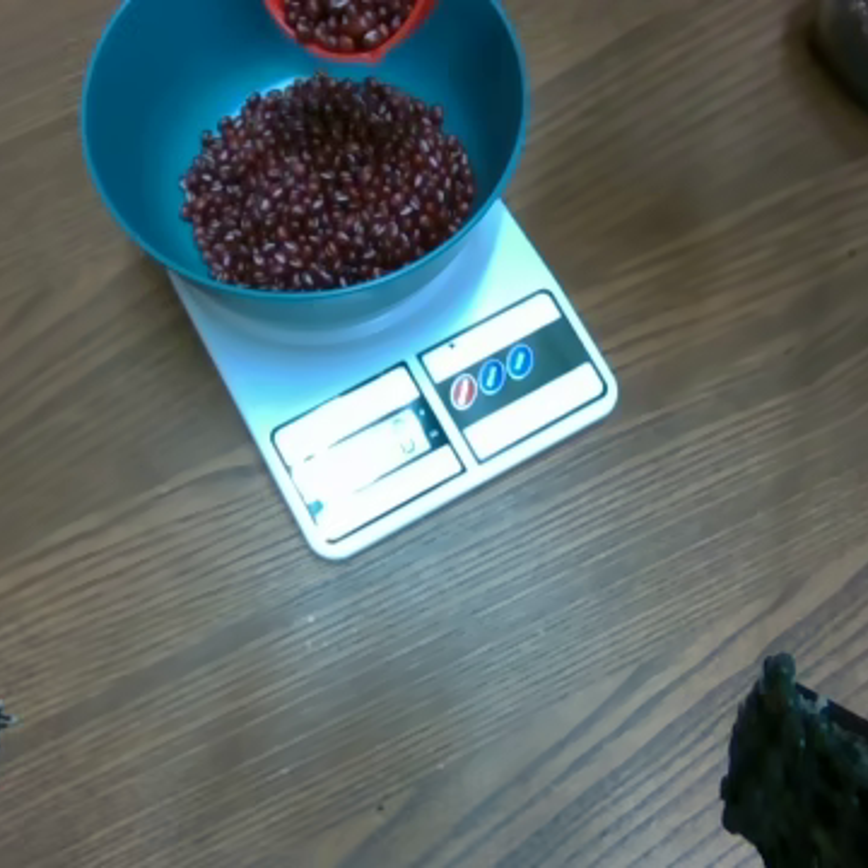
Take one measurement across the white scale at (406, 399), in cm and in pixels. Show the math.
True size ≈ 15.1 cm
Edge pixels: (247, 423), (546, 270)
Size in pixels = √((546 - 247)² + (423 - 270)²) = 336 px
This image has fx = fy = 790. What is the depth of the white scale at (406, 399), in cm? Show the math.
Depth = focal length × true size / size in pixels = 790 × 15.1 / 336 = 35.5 cm
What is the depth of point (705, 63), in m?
0.413
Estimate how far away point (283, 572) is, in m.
0.346
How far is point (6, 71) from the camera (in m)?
0.429
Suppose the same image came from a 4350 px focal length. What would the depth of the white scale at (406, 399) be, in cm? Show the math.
Depth = focal length × true size / size in pixels = 4350 × 15.1 / 336 = 195.5 cm
